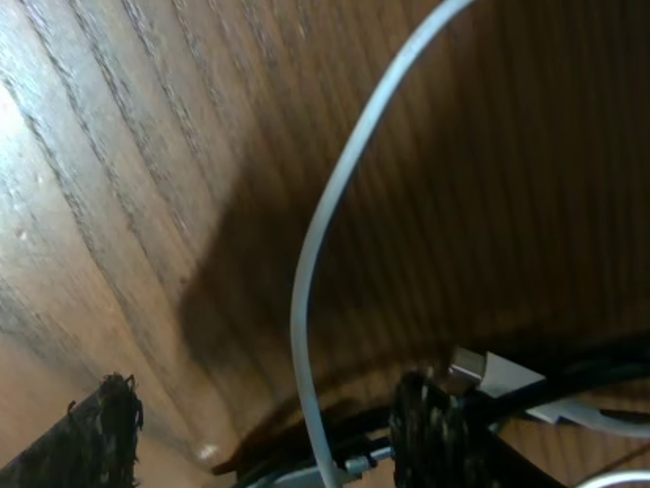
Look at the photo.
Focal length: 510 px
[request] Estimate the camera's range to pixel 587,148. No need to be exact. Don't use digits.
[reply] eleven centimetres
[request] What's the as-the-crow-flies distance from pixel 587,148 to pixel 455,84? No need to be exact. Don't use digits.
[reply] three centimetres
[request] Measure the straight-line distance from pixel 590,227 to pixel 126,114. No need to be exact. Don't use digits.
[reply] ten centimetres
